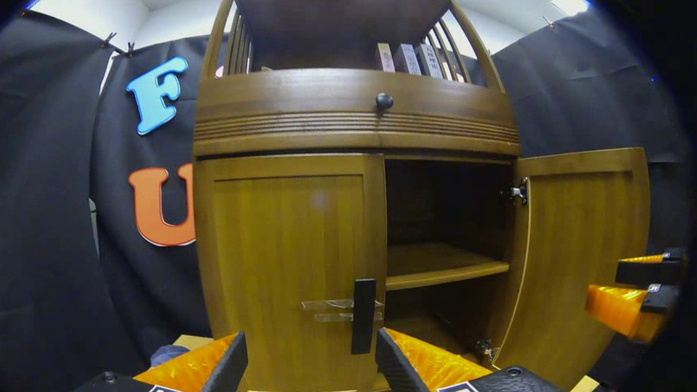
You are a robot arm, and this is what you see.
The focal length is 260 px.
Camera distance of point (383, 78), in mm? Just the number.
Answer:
357
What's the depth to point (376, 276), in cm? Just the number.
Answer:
34.2
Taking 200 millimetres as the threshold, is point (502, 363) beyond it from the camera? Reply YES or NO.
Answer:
YES
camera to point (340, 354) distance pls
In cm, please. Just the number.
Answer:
33.6
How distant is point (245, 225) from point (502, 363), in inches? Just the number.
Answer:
21.7
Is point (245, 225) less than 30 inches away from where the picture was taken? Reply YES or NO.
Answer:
YES
